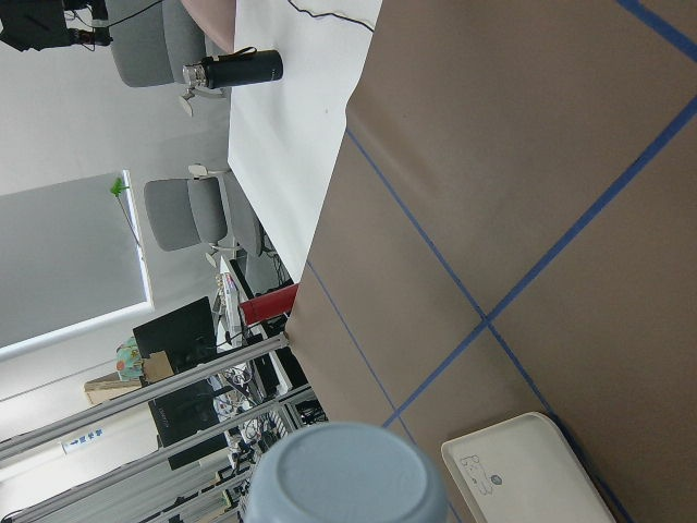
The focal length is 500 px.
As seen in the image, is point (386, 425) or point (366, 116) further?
point (386, 425)

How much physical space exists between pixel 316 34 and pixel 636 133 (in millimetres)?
774

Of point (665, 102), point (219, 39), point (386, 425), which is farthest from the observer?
point (219, 39)

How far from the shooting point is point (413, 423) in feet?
3.186

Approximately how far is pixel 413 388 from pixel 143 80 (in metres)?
2.242

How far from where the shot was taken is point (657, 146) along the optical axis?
0.434m

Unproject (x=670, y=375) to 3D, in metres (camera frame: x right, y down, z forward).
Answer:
(0.311, 0.112, 0.487)

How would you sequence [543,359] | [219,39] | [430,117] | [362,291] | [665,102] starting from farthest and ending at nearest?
1. [219,39]
2. [362,291]
3. [430,117]
4. [543,359]
5. [665,102]

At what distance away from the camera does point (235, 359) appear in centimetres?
140.5

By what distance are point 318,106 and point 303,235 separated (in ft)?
1.332

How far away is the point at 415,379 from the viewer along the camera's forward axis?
91.3 cm

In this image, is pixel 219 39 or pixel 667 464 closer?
pixel 667 464

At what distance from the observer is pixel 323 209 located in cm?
102.5

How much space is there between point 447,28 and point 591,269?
32.5 cm

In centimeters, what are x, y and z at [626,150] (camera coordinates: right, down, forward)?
(25.2, -9.9, 45.8)

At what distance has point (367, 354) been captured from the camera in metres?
1.052

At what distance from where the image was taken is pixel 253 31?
4.305 feet

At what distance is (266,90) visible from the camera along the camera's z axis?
1347 mm

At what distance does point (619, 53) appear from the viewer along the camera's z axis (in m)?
0.439

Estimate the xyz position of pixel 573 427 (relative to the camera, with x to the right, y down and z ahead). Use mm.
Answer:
(274, 206, 617)

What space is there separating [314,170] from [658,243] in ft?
2.928

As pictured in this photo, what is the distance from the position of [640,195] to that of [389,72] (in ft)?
1.280
